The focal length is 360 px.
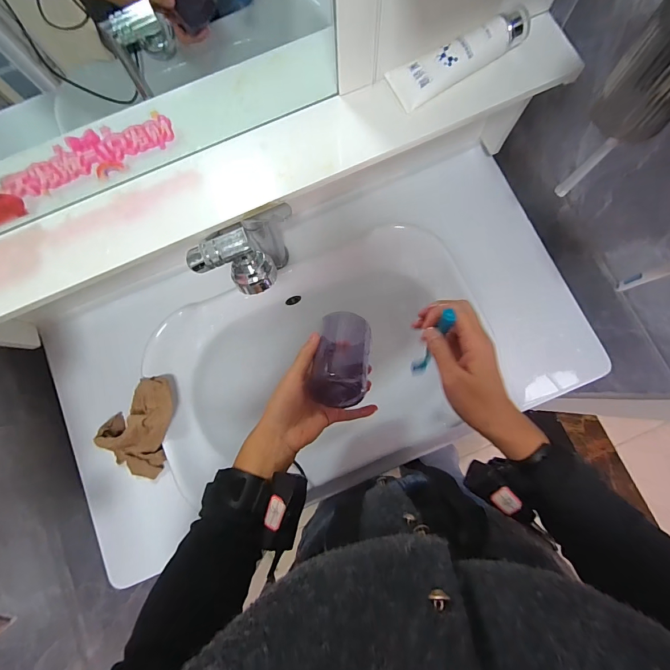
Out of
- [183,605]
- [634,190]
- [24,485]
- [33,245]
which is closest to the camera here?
[183,605]

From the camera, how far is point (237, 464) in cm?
38.1

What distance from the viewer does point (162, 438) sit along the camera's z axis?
1.827ft

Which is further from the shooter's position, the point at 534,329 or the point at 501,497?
the point at 534,329

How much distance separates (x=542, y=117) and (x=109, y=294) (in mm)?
795

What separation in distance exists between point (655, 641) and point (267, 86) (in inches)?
23.92

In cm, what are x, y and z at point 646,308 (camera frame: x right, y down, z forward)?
(47.7, -4.1, 55.3)

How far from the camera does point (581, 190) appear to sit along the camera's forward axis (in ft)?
1.877

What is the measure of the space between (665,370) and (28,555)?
995 mm

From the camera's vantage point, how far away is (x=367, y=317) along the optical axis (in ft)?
2.130

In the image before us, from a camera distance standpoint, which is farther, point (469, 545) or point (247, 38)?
point (247, 38)

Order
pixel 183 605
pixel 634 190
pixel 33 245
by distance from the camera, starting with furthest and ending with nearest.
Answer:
1. pixel 634 190
2. pixel 33 245
3. pixel 183 605

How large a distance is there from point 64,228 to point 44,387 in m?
0.370

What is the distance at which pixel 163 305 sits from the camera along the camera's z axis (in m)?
0.674

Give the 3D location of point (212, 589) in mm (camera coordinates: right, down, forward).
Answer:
(-111, 231, 328)

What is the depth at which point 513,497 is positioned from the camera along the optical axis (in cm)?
34.1

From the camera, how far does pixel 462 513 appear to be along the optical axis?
1.247 ft

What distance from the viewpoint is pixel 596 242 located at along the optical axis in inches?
23.30

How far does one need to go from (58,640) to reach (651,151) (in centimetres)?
101.8

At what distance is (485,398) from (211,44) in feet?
2.699

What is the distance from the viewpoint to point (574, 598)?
22.4 centimetres

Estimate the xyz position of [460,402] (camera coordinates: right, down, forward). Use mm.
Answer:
(118, 64, 340)

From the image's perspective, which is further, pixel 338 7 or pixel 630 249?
pixel 630 249
